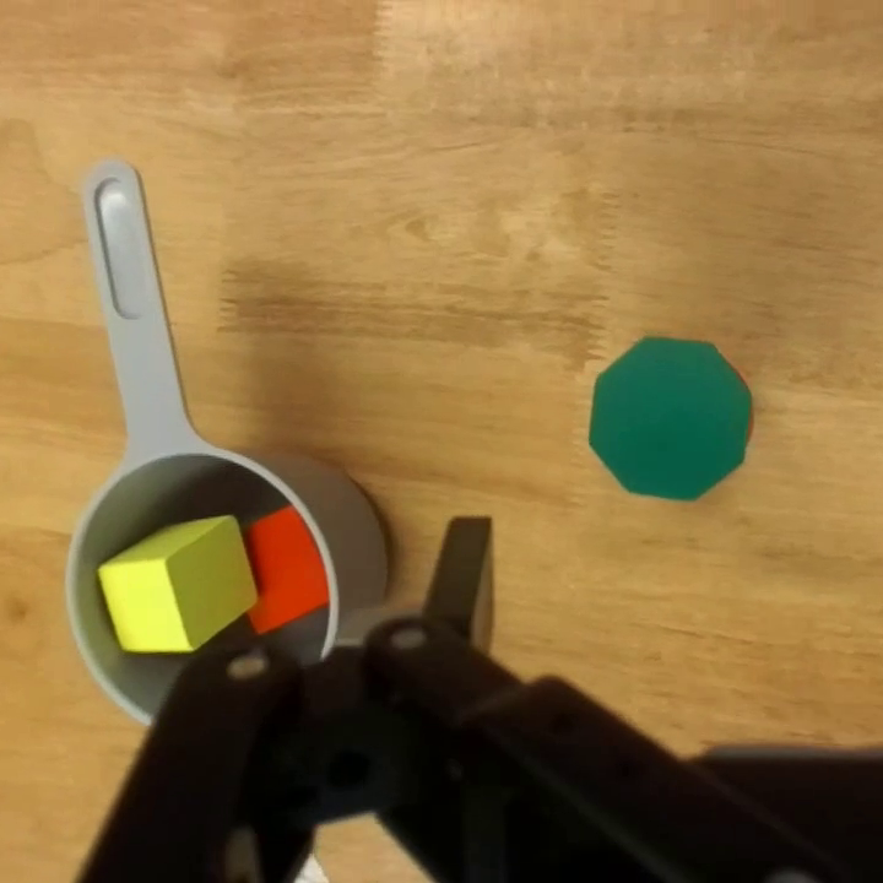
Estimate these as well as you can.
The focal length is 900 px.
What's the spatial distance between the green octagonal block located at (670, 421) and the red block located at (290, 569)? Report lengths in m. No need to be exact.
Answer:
about 0.14 meters
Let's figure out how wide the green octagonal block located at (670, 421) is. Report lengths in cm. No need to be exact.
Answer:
about 4 centimeters
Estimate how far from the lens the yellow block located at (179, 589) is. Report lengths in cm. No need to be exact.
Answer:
about 26 centimeters
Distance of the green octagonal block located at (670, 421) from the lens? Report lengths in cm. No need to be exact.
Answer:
about 21 centimeters
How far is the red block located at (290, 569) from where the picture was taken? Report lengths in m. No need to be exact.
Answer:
about 0.28 meters
